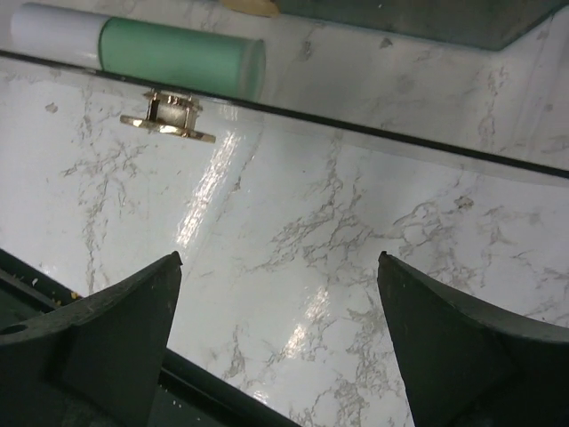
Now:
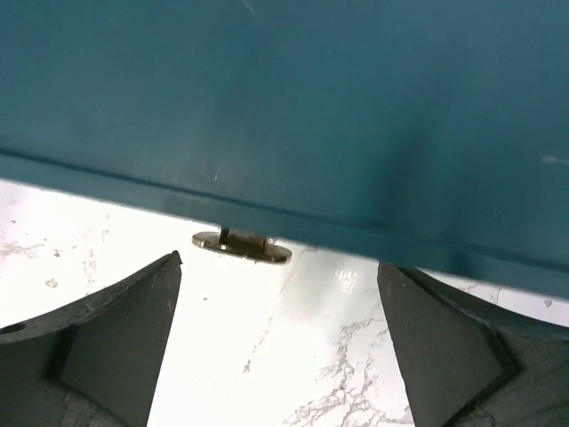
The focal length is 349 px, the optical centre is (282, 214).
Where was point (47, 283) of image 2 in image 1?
[47, 108]
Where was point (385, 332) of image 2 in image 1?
[374, 144]
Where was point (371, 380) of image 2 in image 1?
[359, 194]
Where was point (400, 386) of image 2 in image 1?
[389, 200]
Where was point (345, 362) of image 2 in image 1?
[334, 176]
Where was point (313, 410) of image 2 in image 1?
[302, 227]
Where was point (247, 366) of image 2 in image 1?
[238, 183]
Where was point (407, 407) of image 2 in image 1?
[395, 222]
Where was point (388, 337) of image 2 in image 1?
[377, 149]
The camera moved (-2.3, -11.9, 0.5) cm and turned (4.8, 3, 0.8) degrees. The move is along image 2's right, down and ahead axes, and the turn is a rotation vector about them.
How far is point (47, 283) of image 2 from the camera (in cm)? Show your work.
Same point in image 1: (47, 108)
Lens distortion: small
Without the rotation = (47, 108) rotated by (-4.8, -3, -0.8) degrees = (24, 139)
Shift in y = 139 - 283 = -144 px
Pixels from centre = 139 - 214 = -75 px
Depth = (focal length * move down - pixels from centre * move ahead) / shift = (349 * (-11.9) - (-75) * 0.5) / (-144) = (-4153.1 - (-37.5)) / (-144) = -4115.6 / (-144) = 28.6 cm
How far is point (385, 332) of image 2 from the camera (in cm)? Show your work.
Same point in image 1: (374, 144)
Lens distortion: small
Without the rotation = (374, 144) rotated by (-4.8, -3, -0.8) degrees = (353, 174)
Shift in y = 174 - 332 = -158 px
Pixels from centre = 174 - 214 = -40 px
Depth = (focal length * move down - pixels from centre * move ahead) / shift = (349 * (-11.9) - (-40) * 0.5) / (-158) = (-4153.1 - (-20)) / (-158) = -4133.1 / (-158) = 26.2 cm
